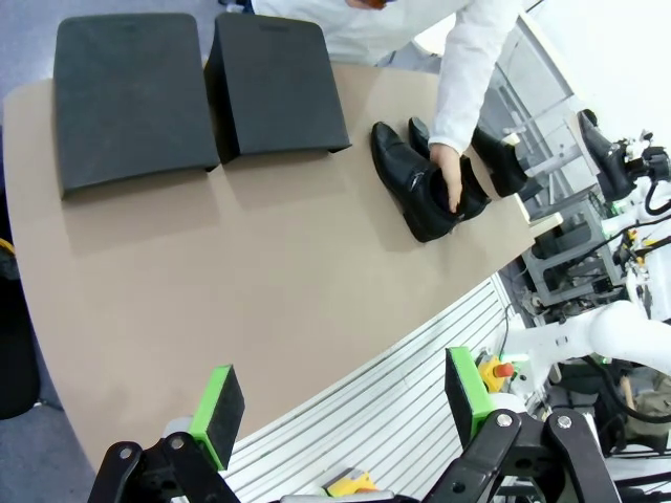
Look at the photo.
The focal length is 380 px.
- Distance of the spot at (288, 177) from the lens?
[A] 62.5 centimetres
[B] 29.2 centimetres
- A
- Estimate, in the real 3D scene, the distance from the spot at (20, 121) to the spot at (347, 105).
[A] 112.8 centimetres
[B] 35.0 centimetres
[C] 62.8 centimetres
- C
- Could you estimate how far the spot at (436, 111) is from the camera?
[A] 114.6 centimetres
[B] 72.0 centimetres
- B
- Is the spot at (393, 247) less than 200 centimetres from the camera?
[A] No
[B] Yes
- B
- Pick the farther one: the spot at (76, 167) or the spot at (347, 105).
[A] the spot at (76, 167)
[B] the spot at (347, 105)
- B
